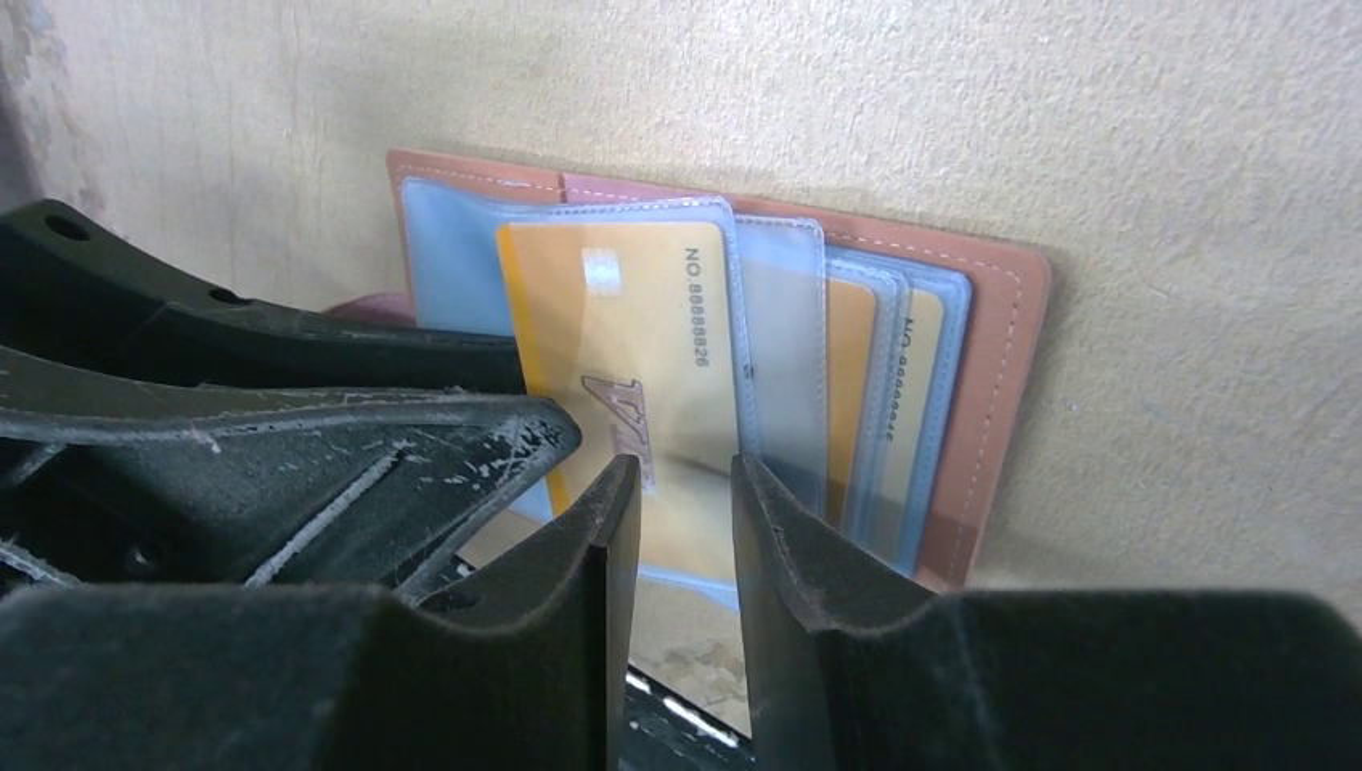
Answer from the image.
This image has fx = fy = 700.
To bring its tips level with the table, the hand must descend 0.7 in.
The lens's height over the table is 4.9 in.
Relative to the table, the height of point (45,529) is 4.0 in.
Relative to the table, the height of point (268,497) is 2.9 in.
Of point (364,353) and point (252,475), point (252,475) is higher.
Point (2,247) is 3.1 in above the table.
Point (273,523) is 2.9 in above the table.
